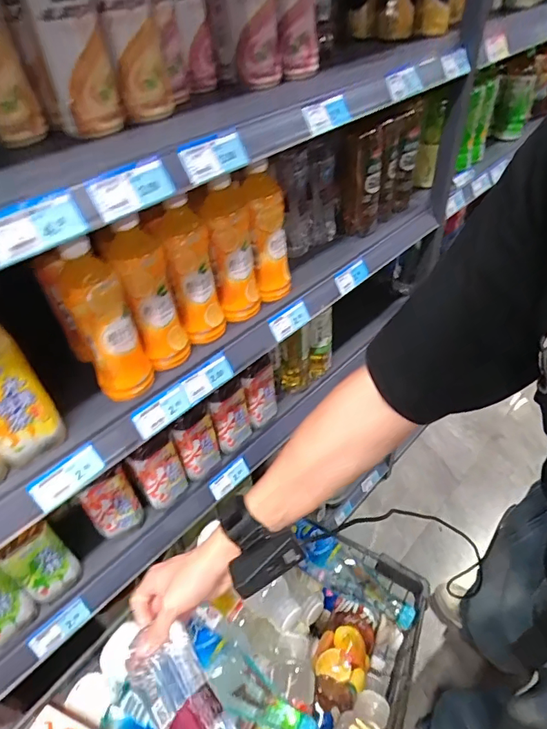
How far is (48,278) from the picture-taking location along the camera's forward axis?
536mm

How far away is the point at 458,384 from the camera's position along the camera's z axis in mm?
372

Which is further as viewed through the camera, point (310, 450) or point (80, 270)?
point (80, 270)

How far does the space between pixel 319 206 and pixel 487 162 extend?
0.632m

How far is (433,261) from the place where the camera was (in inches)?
41.93

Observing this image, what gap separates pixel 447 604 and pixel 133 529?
1010 mm

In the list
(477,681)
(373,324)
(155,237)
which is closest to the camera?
(155,237)

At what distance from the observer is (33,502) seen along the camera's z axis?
49.6 centimetres

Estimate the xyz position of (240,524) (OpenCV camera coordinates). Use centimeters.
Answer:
(-3.2, 15.8, 43.9)

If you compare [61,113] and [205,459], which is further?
[205,459]

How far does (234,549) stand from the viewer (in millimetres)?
443

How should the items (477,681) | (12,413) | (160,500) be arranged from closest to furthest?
1. (12,413)
2. (160,500)
3. (477,681)

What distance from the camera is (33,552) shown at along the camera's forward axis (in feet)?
1.862

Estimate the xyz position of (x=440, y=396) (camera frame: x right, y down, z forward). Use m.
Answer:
(0.142, 0.027, 0.378)

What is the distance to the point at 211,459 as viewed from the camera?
76.1 cm

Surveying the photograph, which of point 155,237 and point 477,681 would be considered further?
point 477,681

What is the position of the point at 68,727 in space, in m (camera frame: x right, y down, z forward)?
(-0.219, 0.388, 0.475)

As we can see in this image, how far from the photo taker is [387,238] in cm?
84.7

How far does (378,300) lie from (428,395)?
2.519 feet

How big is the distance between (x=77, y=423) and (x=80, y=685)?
32.1 cm

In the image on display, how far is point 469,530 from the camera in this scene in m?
1.449

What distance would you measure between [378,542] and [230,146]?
51.80 inches

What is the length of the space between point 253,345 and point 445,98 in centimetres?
61.8
